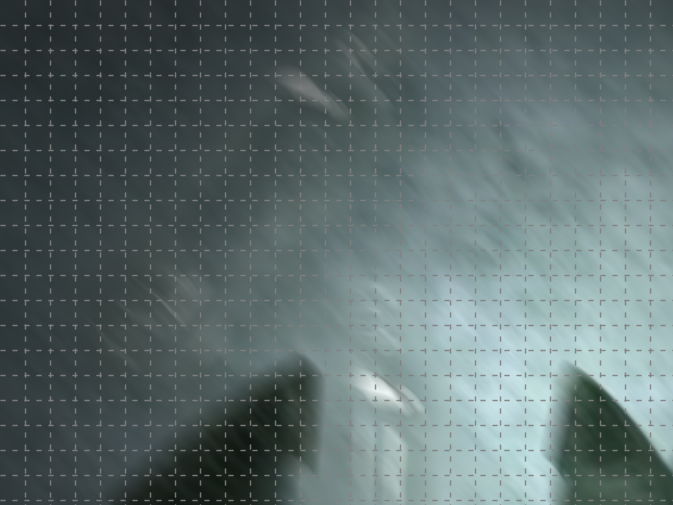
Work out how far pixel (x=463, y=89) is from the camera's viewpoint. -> 17.1 centimeters
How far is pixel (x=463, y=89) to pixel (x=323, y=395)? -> 10.1 centimeters
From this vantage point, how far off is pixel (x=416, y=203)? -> 17.8 centimeters
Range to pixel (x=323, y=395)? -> 19.1 centimeters
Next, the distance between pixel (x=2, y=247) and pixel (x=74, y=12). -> 7.7 centimeters
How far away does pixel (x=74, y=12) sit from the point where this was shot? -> 18.8 centimeters
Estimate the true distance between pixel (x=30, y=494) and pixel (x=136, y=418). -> 5.2 centimeters
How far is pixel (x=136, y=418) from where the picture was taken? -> 20.4 centimeters
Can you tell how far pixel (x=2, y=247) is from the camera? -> 20.4 centimeters
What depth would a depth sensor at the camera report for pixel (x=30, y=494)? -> 21.7 centimeters
